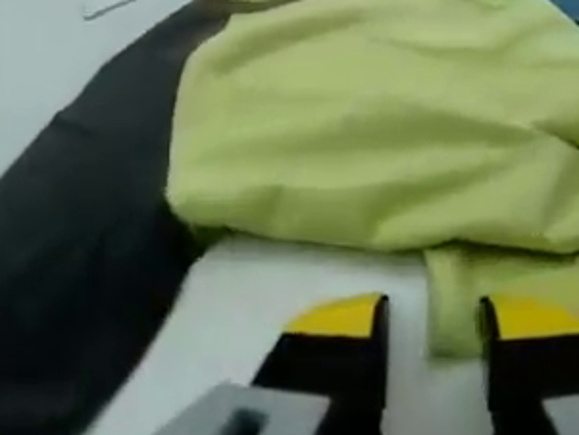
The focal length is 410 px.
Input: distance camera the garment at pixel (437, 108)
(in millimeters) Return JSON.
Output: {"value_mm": 153}
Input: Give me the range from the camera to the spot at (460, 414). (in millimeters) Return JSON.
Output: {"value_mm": 106}
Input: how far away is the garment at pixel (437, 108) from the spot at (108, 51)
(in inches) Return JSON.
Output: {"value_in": 9.2}
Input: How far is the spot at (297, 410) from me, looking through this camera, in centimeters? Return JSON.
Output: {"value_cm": 7.5}
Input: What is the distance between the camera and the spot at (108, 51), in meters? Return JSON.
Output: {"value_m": 0.259}
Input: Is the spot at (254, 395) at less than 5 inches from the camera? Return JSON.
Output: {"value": true}
